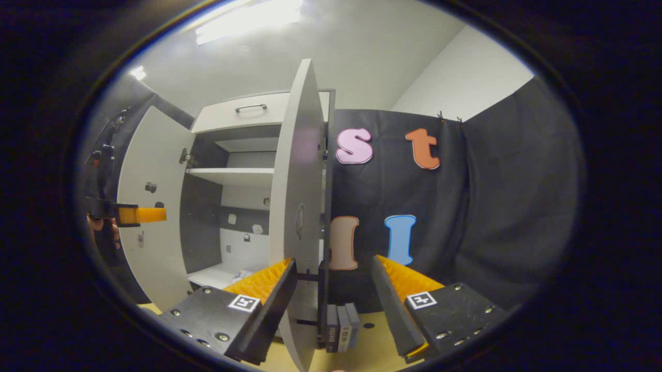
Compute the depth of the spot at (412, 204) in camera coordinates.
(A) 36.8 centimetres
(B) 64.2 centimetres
B

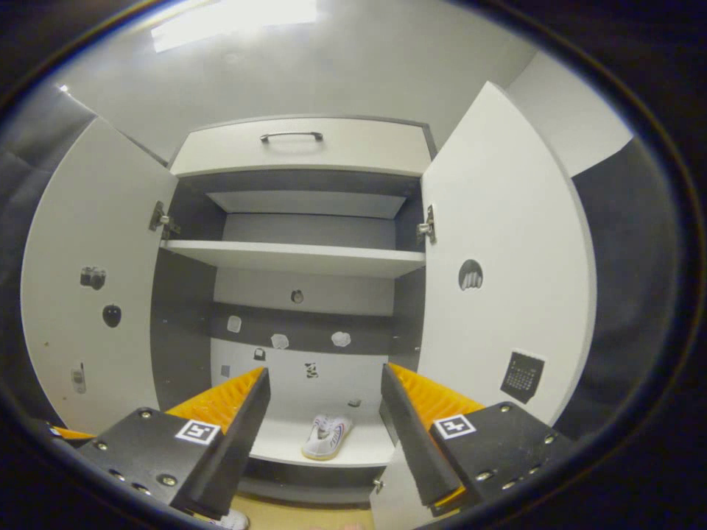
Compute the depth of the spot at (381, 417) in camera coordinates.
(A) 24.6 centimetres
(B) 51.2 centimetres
B

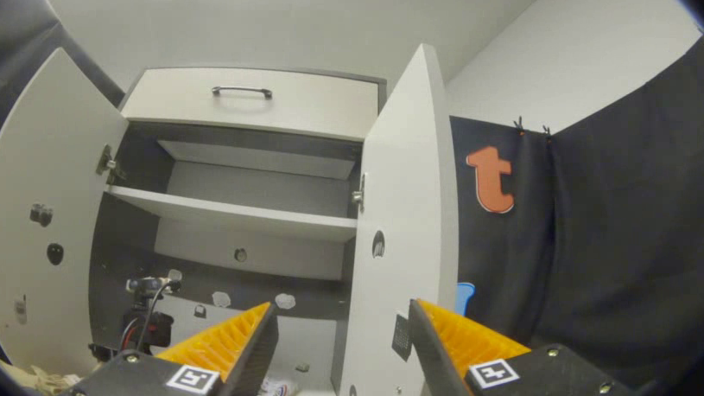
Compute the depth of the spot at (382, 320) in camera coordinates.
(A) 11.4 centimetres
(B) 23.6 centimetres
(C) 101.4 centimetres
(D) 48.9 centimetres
B

